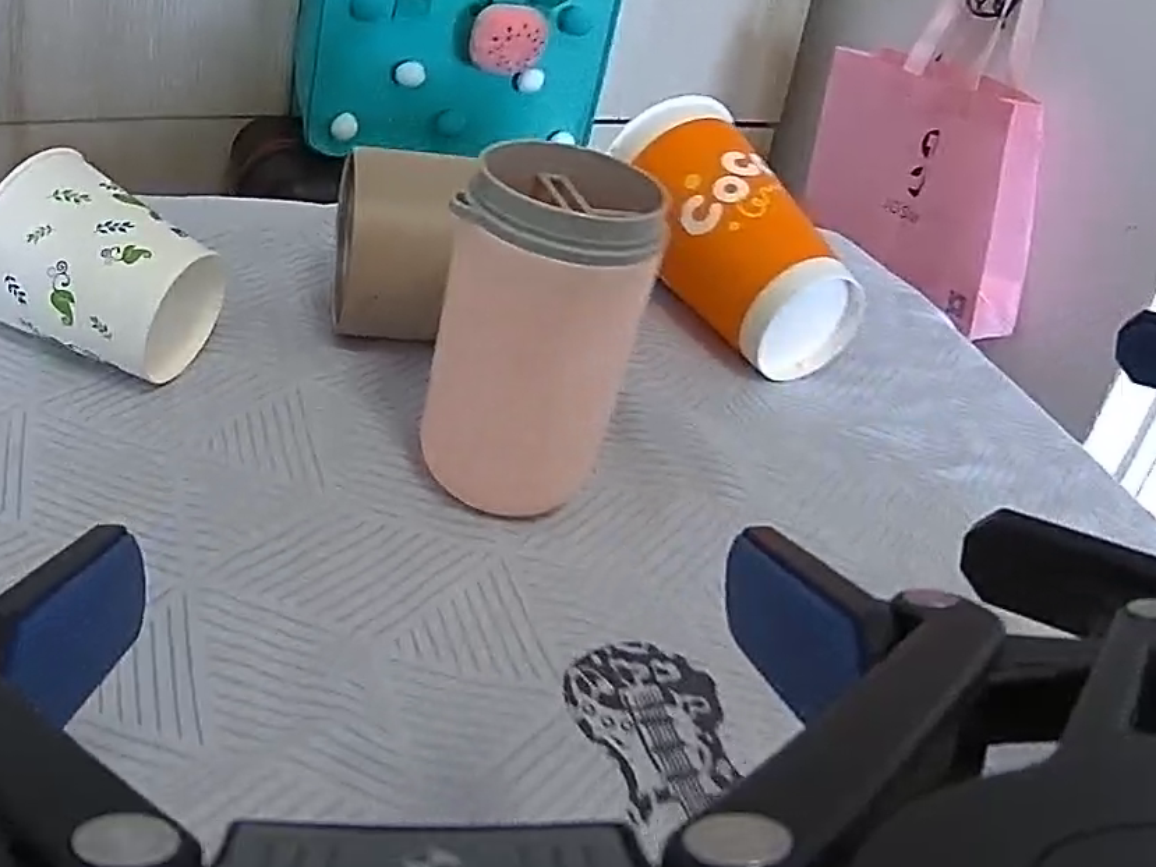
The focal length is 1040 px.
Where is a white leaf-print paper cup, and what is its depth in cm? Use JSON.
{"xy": [92, 289], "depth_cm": 34.8}
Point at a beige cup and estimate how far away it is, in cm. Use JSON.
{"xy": [392, 261], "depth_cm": 38.7}
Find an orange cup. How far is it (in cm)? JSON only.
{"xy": [748, 254], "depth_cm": 43.8}
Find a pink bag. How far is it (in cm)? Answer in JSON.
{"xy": [929, 191], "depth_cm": 102.5}
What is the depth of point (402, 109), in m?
0.968
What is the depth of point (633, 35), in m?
1.232
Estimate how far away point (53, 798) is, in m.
0.064
